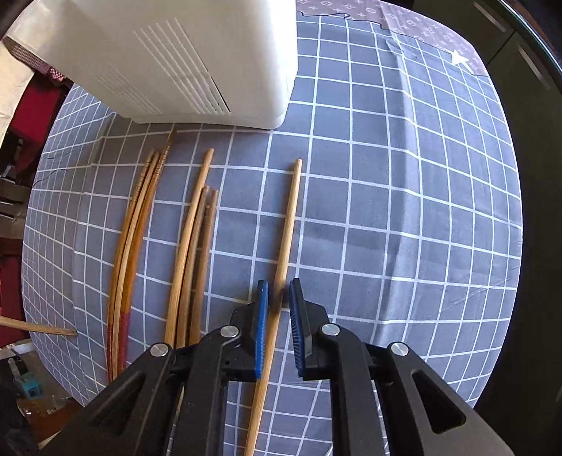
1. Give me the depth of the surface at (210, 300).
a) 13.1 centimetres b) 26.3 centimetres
a)
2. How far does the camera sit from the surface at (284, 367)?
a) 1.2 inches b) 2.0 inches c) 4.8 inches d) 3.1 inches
c)
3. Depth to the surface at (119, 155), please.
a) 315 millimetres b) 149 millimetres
b)
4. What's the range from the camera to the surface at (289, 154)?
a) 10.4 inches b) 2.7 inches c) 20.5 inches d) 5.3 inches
d)
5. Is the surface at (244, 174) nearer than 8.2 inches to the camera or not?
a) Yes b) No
a)
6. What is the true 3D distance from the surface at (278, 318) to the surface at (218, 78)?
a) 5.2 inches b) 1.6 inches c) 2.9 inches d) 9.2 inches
a)
